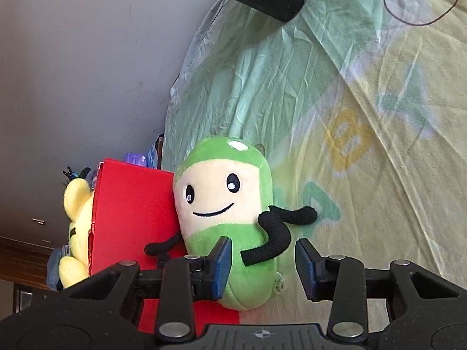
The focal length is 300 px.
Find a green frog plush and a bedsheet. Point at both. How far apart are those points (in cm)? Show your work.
Green frog plush: at (222, 186), depth ≈ 19.7 cm
Bedsheet: at (416, 105), depth ≈ 13.8 cm
Gap across the image ≈ 11.6 cm
Depth gap = 19.7 - 13.8 = 5.9 cm
Straight-line distance = sqrt(gap across the image^2 + depth gap^2) = sqrt(11.6^2 + 5.9^2) = 13.0 cm
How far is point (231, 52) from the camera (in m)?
0.37
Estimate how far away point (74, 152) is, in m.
0.89
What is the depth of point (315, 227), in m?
0.19
